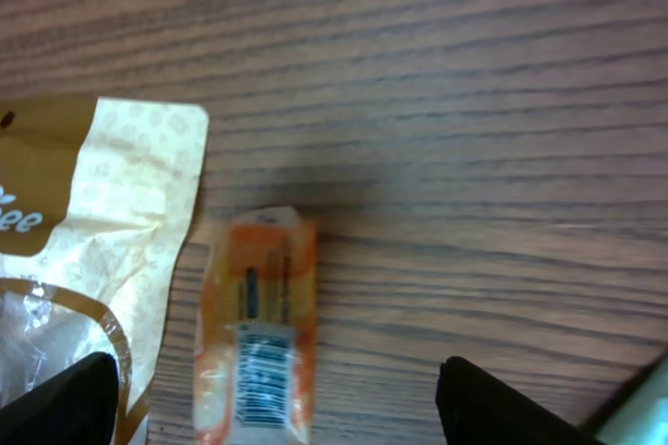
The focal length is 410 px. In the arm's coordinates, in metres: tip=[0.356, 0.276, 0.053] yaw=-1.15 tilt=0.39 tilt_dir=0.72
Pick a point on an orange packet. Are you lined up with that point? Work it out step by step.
Orange packet: pixel (254, 343)
Where the gripper would land: (284, 363)
Error right in the picture ≈ -0.007 m
Error up in the picture ≈ 0.004 m
Picture right, in the arm's axes = (cos(yaw), sin(yaw)) = (cos(-1.15), sin(-1.15)) = (0.408, -0.913)
Picture up, in the arm's axes = (-sin(yaw), cos(yaw)) = (0.913, 0.408)
Move = error right × picture right + error up × picture up = -0.007 × (0.408, -0.913) + 0.004 × (0.913, 0.408) = (0.001, 0.008) m
Goal = tip + move = (0.356, 0.276) + (0.001, 0.008) = (0.357, 0.284) m
Length of the move = √(0.001² + 0.008²) = 0.008 m
Lined up (within 0.02 m)? 0.008 < 0.02, so yes
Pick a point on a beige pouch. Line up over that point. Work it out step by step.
Beige pouch: pixel (70, 171)
Where the gripper would land: (284, 363)
Error right in the picture ≈ -0.081 m
Error up in the picture ≈ 0.051 m
Picture right, in the arm's axes = (cos(yaw), sin(yaw)) = (cos(-1.15), sin(-1.15)) = (0.408, -0.913)
Picture up, in the arm's axes = (-sin(yaw), cos(yaw)) = (0.913, 0.408)
Move = error right × picture right + error up × picture up = -0.081 × (0.408, -0.913) + 0.051 × (0.913, 0.408) = (0.014, 0.095) m
Goal = tip + move = (0.356, 0.276) + (0.014, 0.095) = (0.370, 0.371) m
Length of the move = √(0.014² + 0.095²) = 0.096 m
Lined up to begin with (within 0.02 m)? 0.096 ≥ 0.02, so no
